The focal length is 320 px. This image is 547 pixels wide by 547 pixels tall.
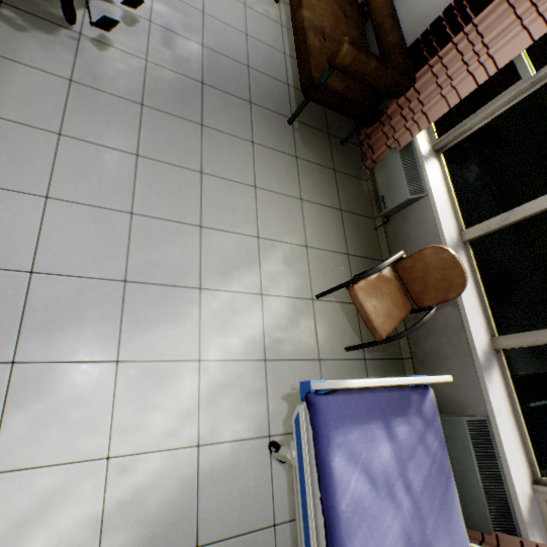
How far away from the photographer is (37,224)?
189cm

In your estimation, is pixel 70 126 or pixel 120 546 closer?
pixel 120 546

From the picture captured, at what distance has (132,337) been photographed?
1.97 metres

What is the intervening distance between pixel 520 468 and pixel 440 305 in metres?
1.22

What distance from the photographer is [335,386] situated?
175 centimetres

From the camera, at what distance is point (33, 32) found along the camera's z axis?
2.27 meters

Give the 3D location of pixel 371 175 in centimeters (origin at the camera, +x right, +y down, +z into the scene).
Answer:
(107, -108, 359)

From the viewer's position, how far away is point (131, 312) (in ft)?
6.60

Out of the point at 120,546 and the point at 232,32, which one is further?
the point at 232,32

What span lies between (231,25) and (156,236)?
2735mm

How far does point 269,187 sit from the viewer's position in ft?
9.75

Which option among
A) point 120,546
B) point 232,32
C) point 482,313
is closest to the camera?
point 120,546

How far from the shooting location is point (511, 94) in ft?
8.75

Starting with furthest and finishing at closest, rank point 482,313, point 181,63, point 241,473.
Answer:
point 181,63
point 482,313
point 241,473

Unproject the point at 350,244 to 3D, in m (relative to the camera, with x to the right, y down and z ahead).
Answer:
(0.77, -0.30, 3.29)

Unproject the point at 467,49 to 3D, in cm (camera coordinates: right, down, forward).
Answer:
(163, -190, 278)

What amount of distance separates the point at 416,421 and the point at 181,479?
4.85 feet

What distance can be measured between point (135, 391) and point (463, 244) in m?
2.86

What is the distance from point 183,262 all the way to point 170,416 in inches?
39.7

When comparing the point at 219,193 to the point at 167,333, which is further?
the point at 219,193

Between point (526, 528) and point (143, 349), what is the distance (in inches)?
105

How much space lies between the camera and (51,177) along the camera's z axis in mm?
2019

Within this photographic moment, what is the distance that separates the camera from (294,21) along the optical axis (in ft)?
10.9
